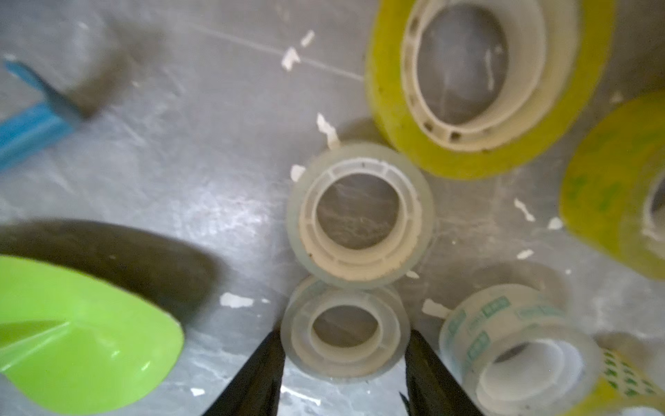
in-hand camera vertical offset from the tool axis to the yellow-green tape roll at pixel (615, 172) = 7.0 centimetres up
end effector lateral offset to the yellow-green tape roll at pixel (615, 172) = 6.8 centimetres to the right
